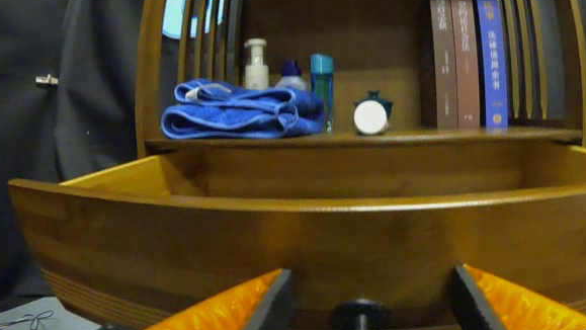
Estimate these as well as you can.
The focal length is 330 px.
| direct distance the drawer located at (364, 242)–the countertop located at (415, 137) | 0.21 m |
| the drawer located at (364, 242) camera depth | 0.15 m |
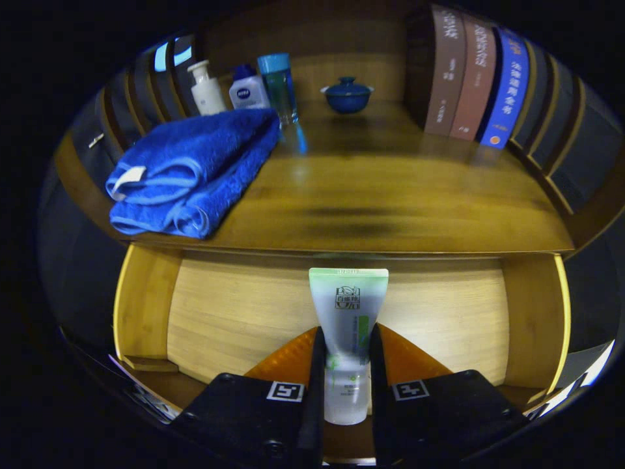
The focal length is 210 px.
| direct distance the open wooden drawer located at (234, 312)–the wooden countertop located at (383, 195) | 0.22 m |
| the wooden countertop located at (383, 195) camera depth | 0.16 m |
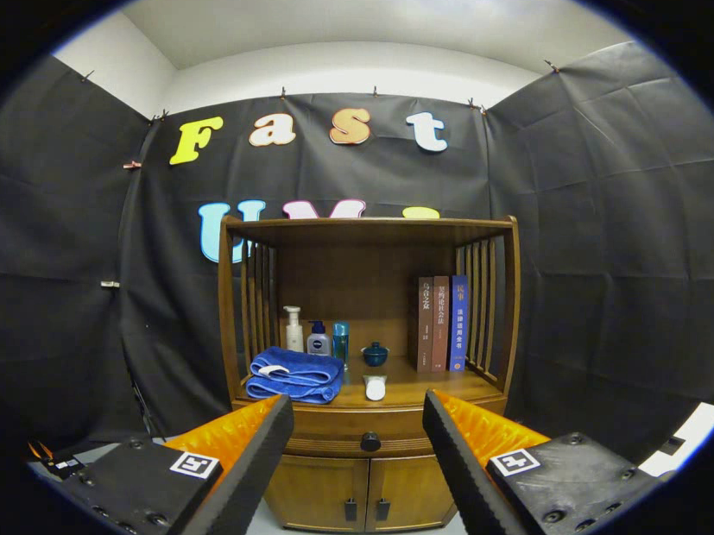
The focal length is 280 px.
| direct distance the point at (353, 291)–the point at (285, 386) | 0.40 m |
| the point at (353, 291) camera depth | 0.82 m |
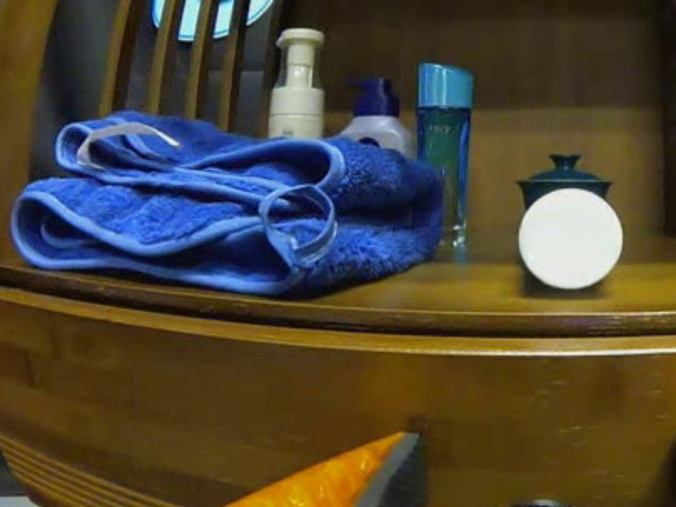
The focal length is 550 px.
| direct distance the point at (511, 57)–the white round lid-faced jar located at (570, 240) | 0.36 m |
| the smaller pump bottle located at (376, 114) camera depth | 0.41 m |
